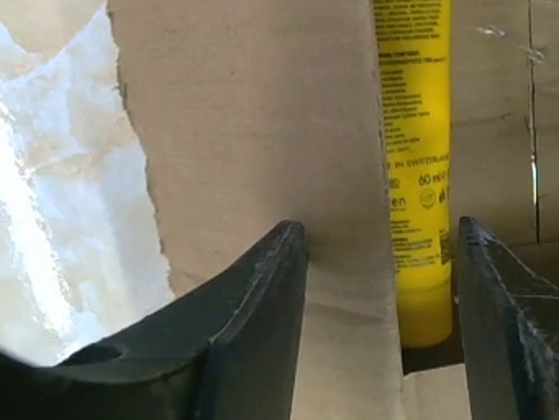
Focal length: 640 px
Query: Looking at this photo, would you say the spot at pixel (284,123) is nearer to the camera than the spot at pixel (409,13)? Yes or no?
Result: yes
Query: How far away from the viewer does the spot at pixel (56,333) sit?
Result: around 258 millimeters
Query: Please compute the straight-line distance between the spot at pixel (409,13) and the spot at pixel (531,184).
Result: around 93 millimeters
